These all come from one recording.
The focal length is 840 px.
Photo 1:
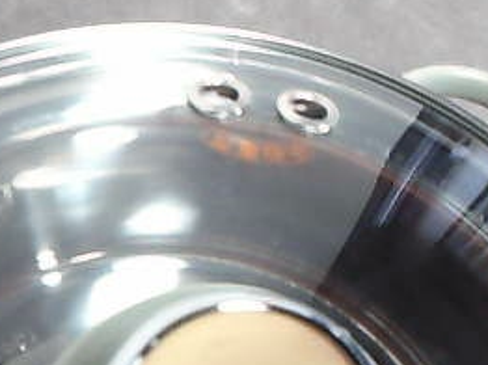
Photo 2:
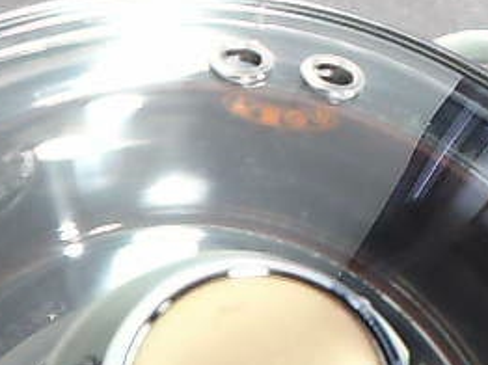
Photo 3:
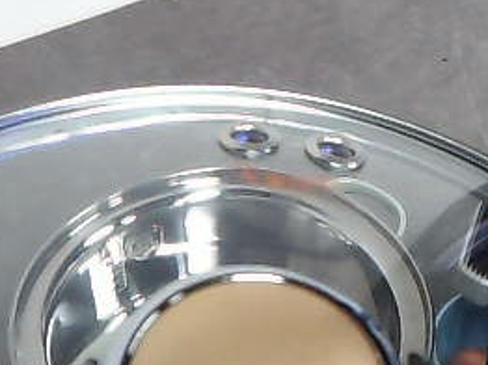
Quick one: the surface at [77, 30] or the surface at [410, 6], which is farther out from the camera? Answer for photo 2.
the surface at [410, 6]
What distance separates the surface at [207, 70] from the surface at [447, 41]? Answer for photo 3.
~26.5 centimetres
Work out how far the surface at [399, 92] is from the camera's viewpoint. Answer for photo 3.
~86.2 centimetres
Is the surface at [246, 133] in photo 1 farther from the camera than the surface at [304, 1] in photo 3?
no
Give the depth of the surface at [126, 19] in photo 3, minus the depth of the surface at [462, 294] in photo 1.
73.7 centimetres
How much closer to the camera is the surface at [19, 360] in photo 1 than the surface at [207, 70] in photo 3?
65.3 centimetres
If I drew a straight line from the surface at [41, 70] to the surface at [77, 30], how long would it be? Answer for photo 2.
~1.4 centimetres
